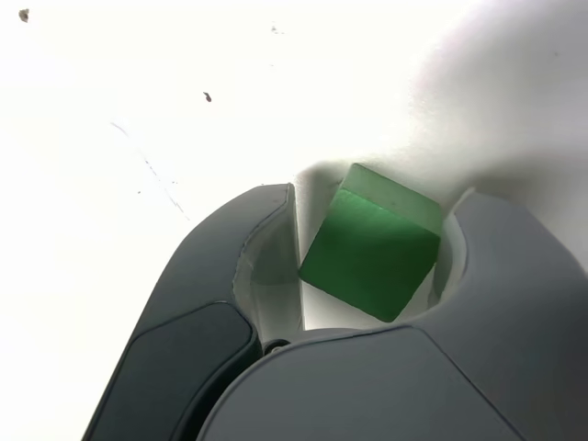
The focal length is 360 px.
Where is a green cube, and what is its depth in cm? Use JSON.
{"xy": [371, 243], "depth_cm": 11.8}
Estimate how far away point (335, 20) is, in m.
0.134
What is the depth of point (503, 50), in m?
0.123
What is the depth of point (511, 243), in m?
0.081
